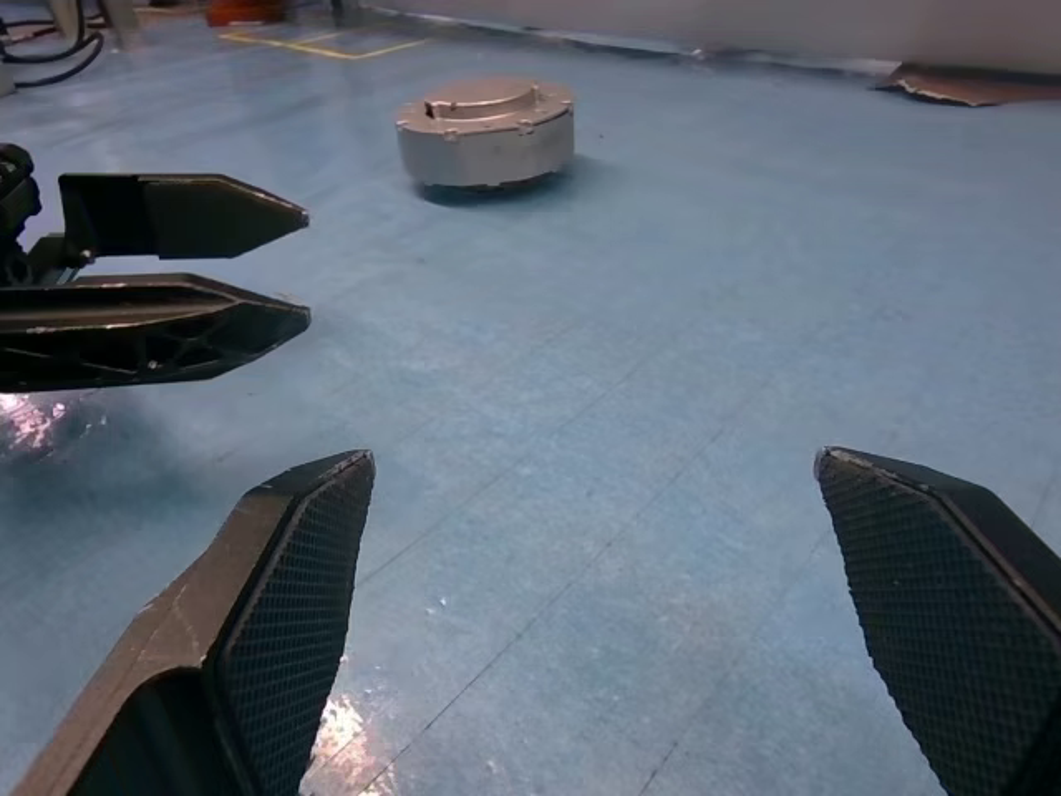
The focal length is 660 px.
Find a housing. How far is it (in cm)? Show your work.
Location: (484, 135)
Opposite edges: (397, 133), (572, 133)
Size in the image = 572 − 397 = 175 px
True size ≈ 9.7 cm
Distance from the camera = focal length × true size / size in the image = 660 × 9.7 / 175 = 36.6 cm
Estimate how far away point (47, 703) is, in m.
0.151
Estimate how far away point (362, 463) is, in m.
0.097
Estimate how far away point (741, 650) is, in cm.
14.7
